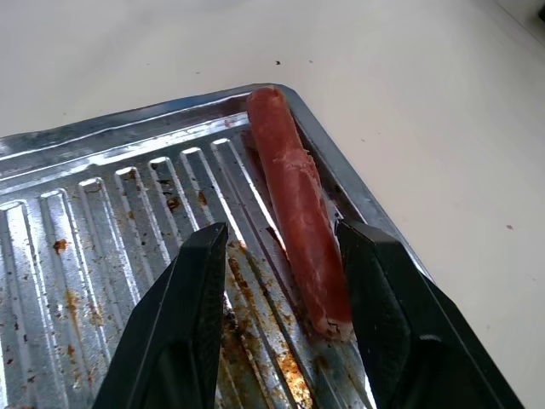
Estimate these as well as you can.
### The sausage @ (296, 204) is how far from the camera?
0.11 m

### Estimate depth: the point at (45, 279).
0.11 m

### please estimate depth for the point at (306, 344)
0.11 m

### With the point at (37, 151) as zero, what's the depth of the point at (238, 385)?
-0.03 m

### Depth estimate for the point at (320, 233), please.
0.11 m

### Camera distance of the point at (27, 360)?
0.10 m

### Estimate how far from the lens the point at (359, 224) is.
0.10 m

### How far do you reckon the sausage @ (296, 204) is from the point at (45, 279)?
0.09 m

